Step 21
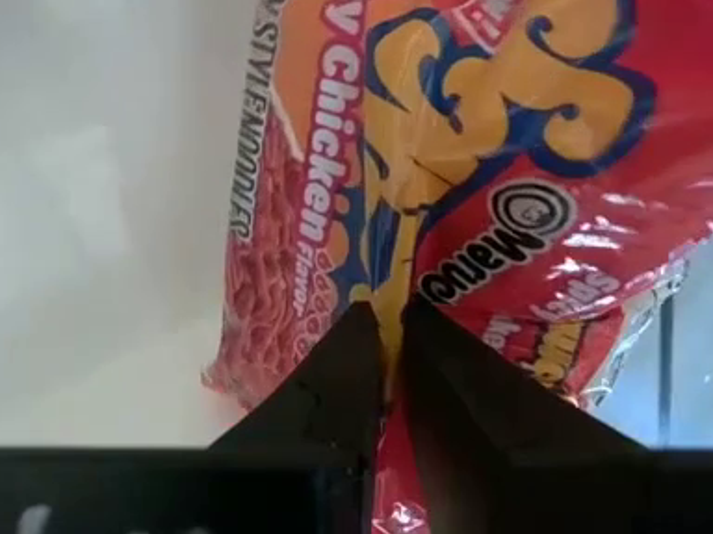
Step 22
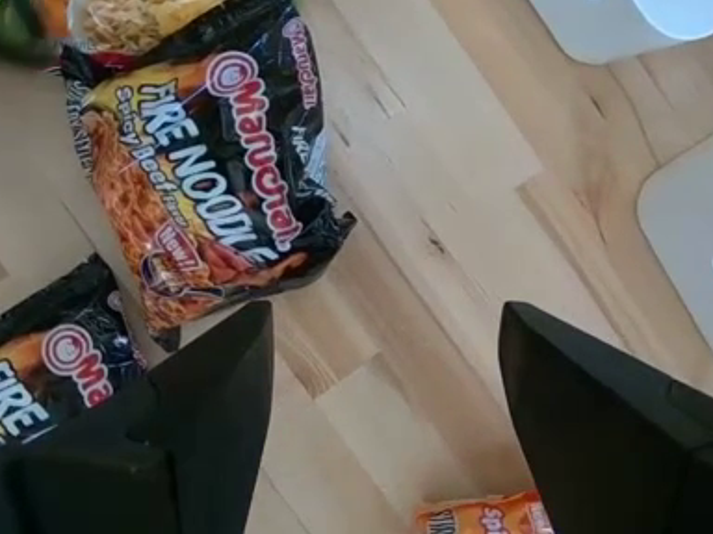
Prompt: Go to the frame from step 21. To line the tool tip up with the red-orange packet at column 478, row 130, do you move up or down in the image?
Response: up

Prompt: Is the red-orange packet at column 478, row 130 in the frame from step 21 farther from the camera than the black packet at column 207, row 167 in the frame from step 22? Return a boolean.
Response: false

